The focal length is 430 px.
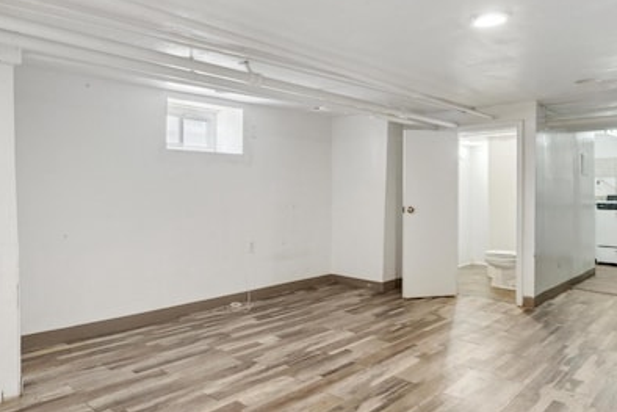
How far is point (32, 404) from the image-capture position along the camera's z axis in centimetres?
263

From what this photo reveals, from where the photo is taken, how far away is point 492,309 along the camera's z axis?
16.2 ft

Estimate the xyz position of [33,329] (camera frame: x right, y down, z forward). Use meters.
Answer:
(-2.21, 0.99, 3.43)

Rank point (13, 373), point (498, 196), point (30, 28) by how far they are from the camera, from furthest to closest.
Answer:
point (498, 196)
point (13, 373)
point (30, 28)

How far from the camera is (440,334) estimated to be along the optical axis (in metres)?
4.05

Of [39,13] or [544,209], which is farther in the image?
[544,209]

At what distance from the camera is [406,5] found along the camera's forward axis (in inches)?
92.1

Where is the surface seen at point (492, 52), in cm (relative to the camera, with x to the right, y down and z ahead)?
(135, -113, 317)

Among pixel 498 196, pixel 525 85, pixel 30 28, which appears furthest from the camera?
pixel 498 196

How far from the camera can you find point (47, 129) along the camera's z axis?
11.3ft

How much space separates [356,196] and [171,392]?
365 cm

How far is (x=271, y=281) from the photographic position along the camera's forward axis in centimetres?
533

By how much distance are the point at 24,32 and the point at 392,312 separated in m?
4.06

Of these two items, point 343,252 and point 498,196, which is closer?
point 343,252

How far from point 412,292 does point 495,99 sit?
245 centimetres

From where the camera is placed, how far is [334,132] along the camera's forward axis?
6.03 m

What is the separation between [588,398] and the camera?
114 inches

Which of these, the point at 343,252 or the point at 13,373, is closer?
the point at 13,373

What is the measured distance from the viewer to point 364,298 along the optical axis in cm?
529

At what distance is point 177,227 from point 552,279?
14.9 feet

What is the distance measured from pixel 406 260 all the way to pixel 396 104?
1911 mm

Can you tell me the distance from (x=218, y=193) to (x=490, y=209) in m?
5.05

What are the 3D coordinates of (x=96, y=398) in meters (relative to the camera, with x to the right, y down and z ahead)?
(-1.34, 1.21, 2.73)
